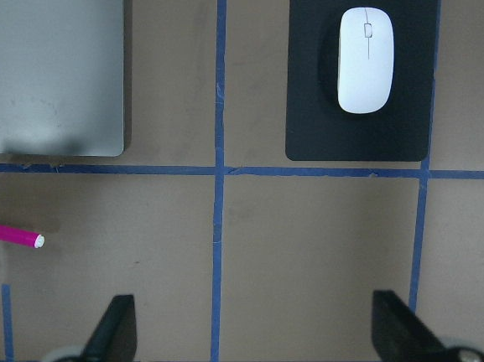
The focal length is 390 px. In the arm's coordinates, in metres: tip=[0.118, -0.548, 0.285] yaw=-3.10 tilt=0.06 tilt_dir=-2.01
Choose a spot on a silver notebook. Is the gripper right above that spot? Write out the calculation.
Silver notebook: at (39, 24)
Going straight down, the gripper lands at: (226, 197)
Error right in the image ~ -0.196 m
Error up in the image ~ 0.191 m
Image right, in the arm's axes = (cos(yaw), sin(yaw)) = (cos(-3.10), sin(-3.10)) = (-0.999, -0.042)
Image up, in the arm's axes = (-sin(yaw), cos(yaw)) = (0.042, -0.999)
Move = error right * image right + error up * image up = -0.196 * (-0.999, -0.042) + 0.191 * (0.042, -0.999) = (0.204, -0.183) m
Target = tip + move = (0.118, -0.548) + (0.204, -0.183) = (0.322, -0.731) m
Distance to move = sqrt(0.204**2 + (-0.183)**2) = 0.274 m
Lined up (within 0.02 m)? 0.274 >= 0.02, so no
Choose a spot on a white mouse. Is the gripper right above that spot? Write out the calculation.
White mouse: at (366, 34)
Going straight down, the gripper lands at: (226, 197)
Error right in the image ~ 0.147 m
Error up in the image ~ 0.173 m
Image right, in the arm's axes = (cos(yaw), sin(yaw)) = (cos(-3.10), sin(-3.10)) = (-0.999, -0.042)
Image up, in the arm's axes = (-sin(yaw), cos(yaw)) = (0.042, -0.999)
Move = error right * image right + error up * image up = 0.147 * (-0.999, -0.042) + 0.173 * (0.042, -0.999) = (-0.140, -0.179) m
Target = tip + move = (0.118, -0.548) + (-0.140, -0.179) = (-0.022, -0.727) m
Distance to move = sqrt((-0.140)**2 + (-0.179)**2) = 0.227 m
Lined up (within 0.02 m)? 0.227 >= 0.02, so no
